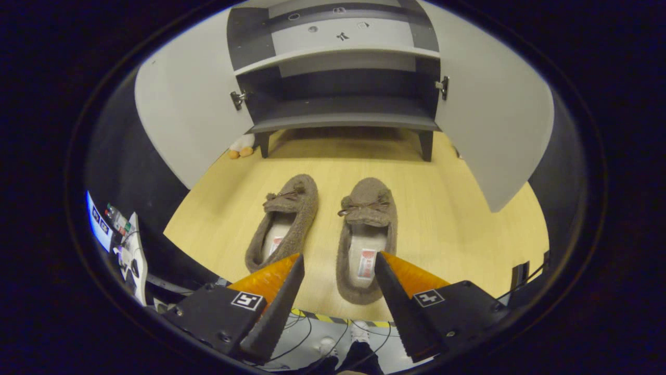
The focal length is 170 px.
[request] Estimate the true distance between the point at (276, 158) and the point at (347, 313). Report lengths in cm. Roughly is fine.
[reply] 49
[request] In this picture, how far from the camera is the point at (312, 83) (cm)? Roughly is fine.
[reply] 50
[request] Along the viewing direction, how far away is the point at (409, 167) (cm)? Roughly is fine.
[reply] 39
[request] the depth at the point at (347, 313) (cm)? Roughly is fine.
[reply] 19
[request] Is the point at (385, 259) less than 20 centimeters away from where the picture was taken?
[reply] Yes.
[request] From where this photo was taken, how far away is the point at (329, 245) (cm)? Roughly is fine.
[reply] 28
